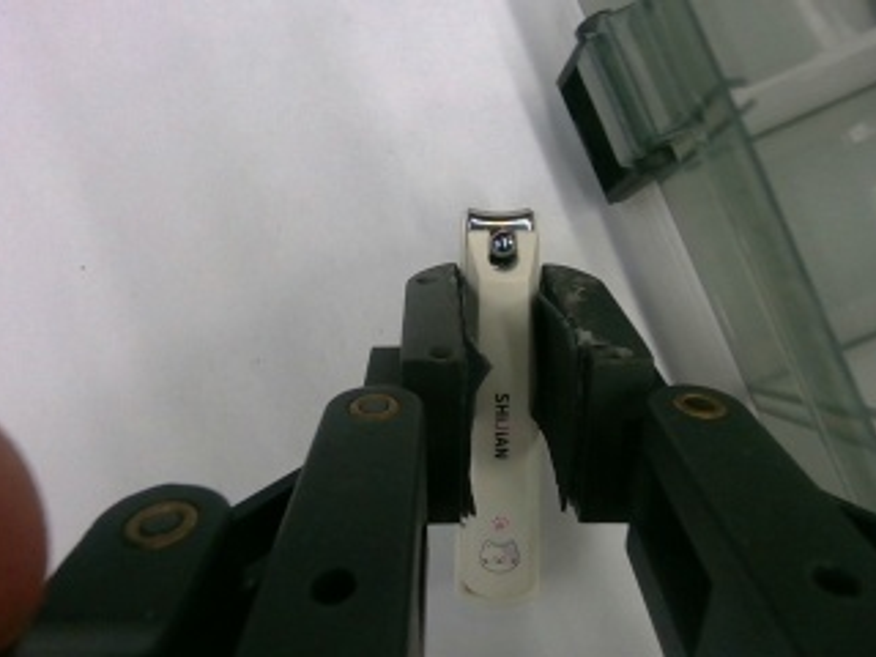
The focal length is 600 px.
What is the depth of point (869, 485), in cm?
8.4
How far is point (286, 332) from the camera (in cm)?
12.5
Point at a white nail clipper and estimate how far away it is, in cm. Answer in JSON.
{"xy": [499, 532], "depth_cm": 9.9}
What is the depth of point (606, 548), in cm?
12.2
